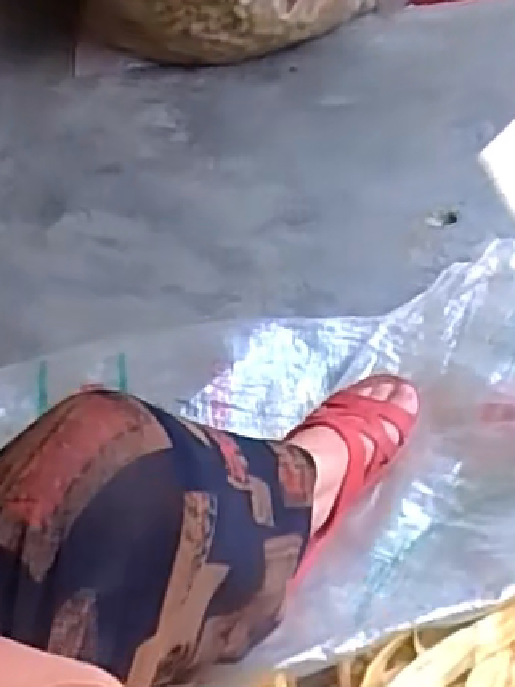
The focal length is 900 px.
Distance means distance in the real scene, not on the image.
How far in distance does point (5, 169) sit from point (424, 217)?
0.552 m

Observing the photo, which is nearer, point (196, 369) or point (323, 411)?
point (323, 411)

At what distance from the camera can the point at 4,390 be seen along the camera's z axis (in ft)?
3.015

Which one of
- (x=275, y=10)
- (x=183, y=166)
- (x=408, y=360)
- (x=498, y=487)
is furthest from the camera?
(x=275, y=10)

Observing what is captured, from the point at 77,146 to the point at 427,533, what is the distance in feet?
2.389

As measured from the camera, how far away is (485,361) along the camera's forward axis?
2.804 feet

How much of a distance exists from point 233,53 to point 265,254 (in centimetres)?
41.4

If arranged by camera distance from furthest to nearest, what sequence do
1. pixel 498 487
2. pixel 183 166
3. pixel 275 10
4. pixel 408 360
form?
pixel 275 10 > pixel 183 166 > pixel 408 360 > pixel 498 487

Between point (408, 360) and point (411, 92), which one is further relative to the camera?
point (411, 92)

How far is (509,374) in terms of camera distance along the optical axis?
0.827m

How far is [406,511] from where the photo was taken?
77.2 centimetres

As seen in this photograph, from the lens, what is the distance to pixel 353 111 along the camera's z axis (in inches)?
48.96

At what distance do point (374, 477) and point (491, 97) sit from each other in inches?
26.56

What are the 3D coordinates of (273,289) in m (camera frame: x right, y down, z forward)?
(0.018, -0.061, 1.012)

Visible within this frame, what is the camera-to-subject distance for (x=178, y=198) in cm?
112.6

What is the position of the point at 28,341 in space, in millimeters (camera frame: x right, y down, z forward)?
(-245, -3, 964)

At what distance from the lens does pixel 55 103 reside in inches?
51.16

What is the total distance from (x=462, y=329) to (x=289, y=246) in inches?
10.66

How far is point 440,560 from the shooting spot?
75.4 centimetres

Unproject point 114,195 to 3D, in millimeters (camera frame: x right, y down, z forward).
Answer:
(-182, -189, 1131)

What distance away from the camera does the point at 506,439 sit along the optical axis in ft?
2.566

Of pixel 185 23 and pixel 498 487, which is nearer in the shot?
pixel 498 487

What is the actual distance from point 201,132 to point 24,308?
16.69 inches
